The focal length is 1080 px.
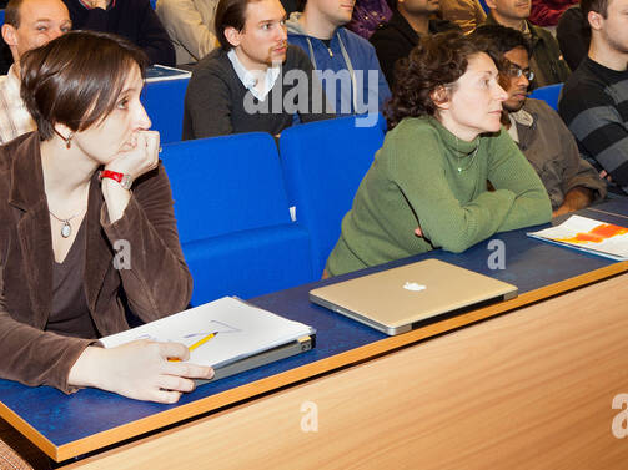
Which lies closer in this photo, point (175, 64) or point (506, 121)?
point (506, 121)

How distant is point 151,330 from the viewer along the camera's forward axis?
1777mm

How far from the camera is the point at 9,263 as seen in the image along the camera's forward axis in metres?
1.89

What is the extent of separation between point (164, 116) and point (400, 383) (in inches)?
84.8

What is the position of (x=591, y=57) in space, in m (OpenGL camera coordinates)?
(0.86, 0.55, -3.31)

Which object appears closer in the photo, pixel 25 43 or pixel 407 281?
pixel 407 281

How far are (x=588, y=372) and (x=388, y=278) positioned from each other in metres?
0.47

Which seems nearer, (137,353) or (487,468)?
(137,353)

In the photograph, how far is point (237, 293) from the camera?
263cm

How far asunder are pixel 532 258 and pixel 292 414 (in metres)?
0.77

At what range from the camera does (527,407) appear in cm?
208

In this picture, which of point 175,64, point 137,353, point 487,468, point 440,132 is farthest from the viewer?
point 175,64

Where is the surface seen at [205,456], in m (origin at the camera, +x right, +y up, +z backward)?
(-0.16, -0.32, -1.60)

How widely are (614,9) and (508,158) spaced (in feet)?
2.66

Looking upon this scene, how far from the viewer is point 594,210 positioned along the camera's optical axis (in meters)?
2.62

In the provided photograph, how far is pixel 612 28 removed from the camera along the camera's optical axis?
3.17 meters

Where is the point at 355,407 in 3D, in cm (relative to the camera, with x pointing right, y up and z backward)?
(7, -28, -178)

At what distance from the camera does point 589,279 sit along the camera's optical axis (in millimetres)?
2151

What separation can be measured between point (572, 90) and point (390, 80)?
1.26m

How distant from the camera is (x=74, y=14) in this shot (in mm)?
4478

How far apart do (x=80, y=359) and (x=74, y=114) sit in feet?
1.54

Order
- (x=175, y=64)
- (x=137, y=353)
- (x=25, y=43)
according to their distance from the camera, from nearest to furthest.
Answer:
(x=137, y=353)
(x=25, y=43)
(x=175, y=64)

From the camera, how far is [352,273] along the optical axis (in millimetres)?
2135
